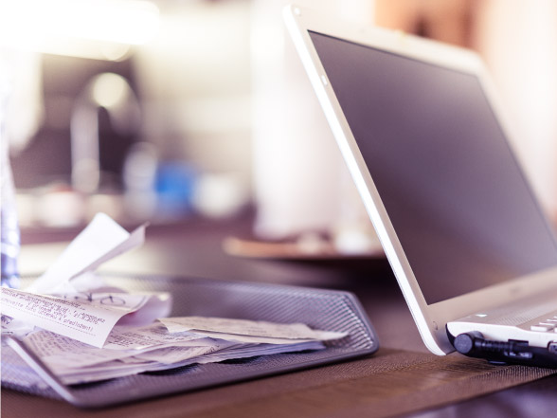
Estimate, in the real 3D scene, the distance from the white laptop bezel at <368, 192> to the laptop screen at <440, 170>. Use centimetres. 11.2
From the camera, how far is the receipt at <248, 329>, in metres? 0.576
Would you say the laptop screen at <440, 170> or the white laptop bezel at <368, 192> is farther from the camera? laptop screen
